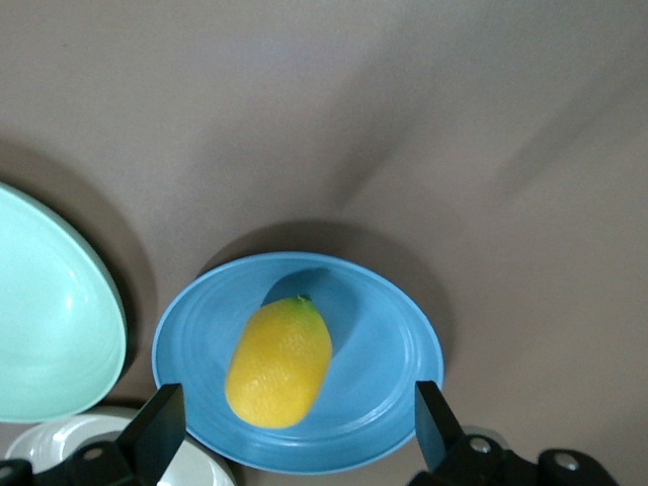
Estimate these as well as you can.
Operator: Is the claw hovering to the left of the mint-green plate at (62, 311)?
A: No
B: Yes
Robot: A: No
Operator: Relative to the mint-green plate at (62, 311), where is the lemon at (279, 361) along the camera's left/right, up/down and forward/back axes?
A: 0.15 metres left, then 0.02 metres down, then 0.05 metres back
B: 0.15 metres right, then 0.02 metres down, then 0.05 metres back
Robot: B: 0.15 metres right, then 0.02 metres down, then 0.05 metres back
